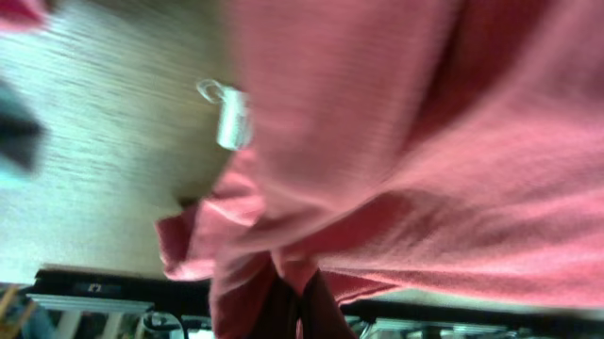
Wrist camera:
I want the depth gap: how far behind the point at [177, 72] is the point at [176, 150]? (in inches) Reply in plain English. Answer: The range offset of the point at [176, 150] beyond the point at [177, 72] is 1.3 in.
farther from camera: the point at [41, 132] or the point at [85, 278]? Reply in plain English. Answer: Between the point at [85, 278] and the point at [41, 132], the one that lies farther from the camera is the point at [85, 278].
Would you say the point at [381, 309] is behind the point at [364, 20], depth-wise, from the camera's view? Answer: Yes.
